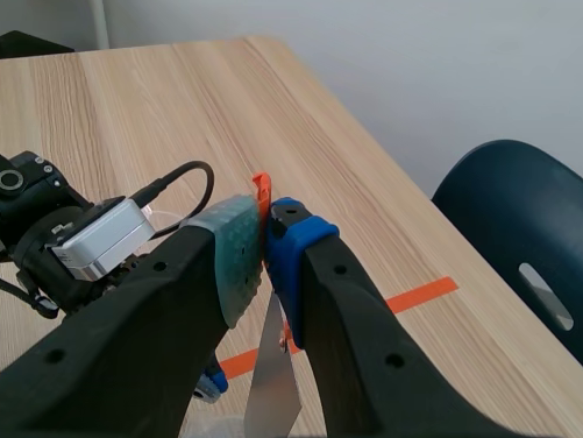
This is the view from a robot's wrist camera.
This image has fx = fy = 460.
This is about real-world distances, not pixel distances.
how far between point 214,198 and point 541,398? about 43.1 centimeters
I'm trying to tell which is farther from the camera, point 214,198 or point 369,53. point 369,53
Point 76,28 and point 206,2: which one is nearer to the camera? point 206,2
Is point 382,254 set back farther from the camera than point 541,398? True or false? true
